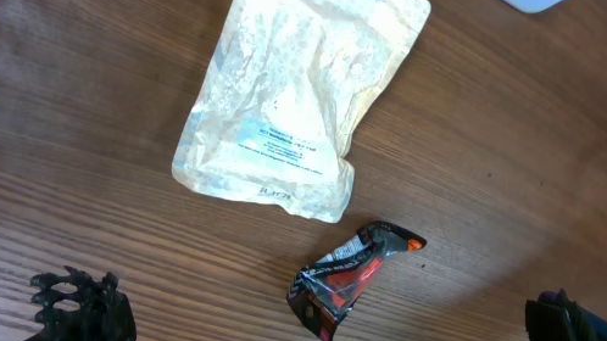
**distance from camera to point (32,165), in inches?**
Approximately 11.5 inches

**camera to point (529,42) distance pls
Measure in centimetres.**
Approximately 42.8 centimetres

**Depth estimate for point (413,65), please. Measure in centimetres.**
Approximately 38.3 centimetres

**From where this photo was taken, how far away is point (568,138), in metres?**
Approximately 0.452 metres

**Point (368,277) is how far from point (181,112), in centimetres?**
Approximately 21.2 centimetres

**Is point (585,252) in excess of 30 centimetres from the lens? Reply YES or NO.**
YES

